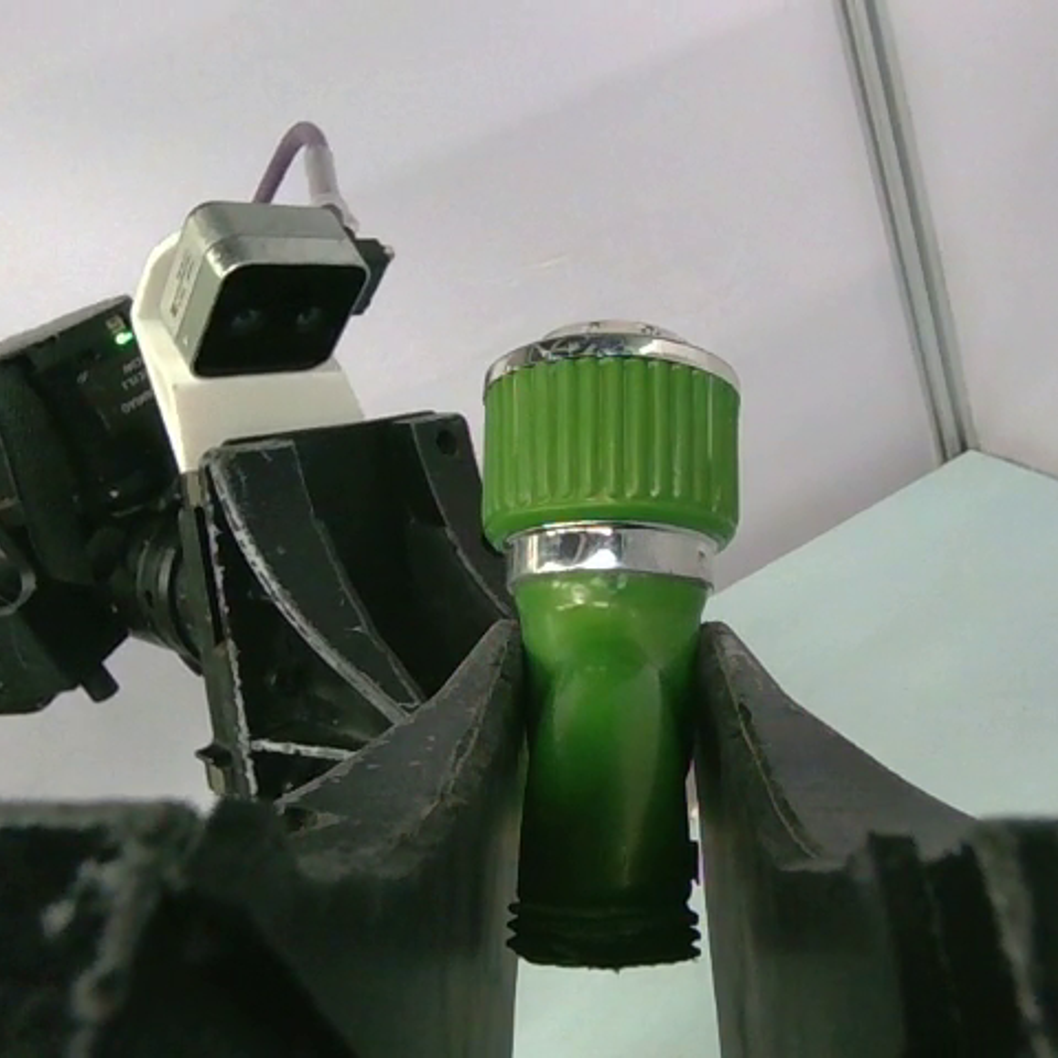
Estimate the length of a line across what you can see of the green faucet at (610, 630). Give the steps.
Real size ≈ 8.0 cm
Endpoints: (610, 325), (610, 966)
Size in the image = 966 - 325 = 641 px
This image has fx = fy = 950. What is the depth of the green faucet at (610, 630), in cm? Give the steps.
Distance from the camera = focal length · real size / size in the image = 950 · 8.0 / 641 = 11.9 cm
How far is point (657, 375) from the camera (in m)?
0.125
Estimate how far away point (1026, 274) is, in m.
0.782
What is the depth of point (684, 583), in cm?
12.5
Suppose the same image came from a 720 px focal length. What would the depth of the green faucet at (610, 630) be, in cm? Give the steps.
Distance from the camera = focal length · real size / size in the image = 720 · 8.0 / 641 = 9.0 cm
